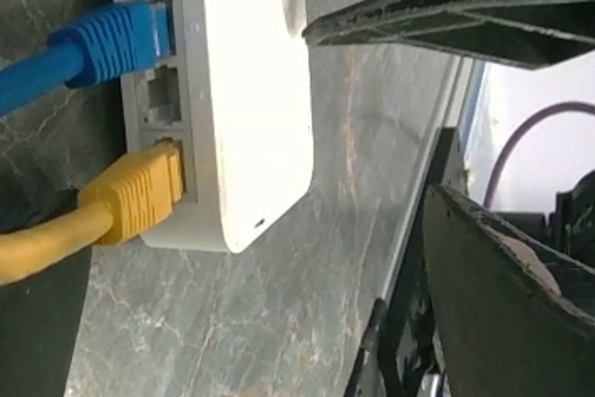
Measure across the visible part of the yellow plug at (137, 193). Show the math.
Physical size: about 1.4 cm
Endpoints: (120, 159), (153, 225)
Apparent size = sqrt((153 - 120)^2 + (225 - 159)^2) = 74 px
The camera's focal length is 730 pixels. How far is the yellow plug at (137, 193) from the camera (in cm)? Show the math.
Distance = focal length * physical size / apparent size = 730 * 1.4 / 74 = 13.8 cm
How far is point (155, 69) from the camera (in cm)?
15.6
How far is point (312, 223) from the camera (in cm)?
27.8
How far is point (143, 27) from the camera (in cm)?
13.9
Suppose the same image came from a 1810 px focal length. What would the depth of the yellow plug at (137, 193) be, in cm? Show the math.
Distance = focal length * physical size / apparent size = 1810 * 1.4 / 74 = 34.2 cm
